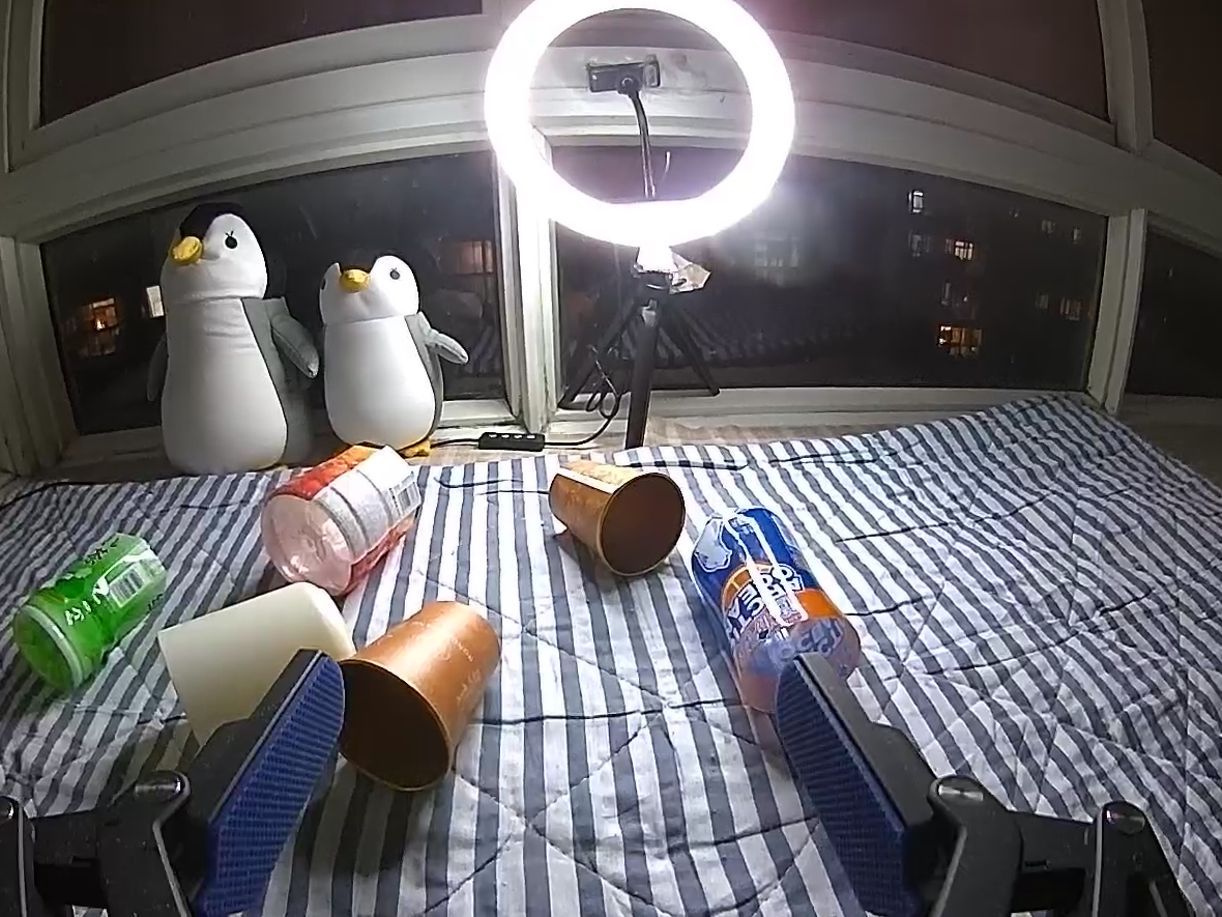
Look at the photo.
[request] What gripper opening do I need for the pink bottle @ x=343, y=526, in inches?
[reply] Roughly 3.2 in
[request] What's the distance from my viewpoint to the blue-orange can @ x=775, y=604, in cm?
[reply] Roughly 30.5 cm
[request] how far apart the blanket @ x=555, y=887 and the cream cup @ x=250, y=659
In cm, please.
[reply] Roughly 18.0 cm
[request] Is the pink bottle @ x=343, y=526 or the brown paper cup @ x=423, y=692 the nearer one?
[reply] The brown paper cup
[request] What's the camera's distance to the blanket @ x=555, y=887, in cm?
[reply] Roughly 23.1 cm
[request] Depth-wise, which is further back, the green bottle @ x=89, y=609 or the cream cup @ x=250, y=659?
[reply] The green bottle
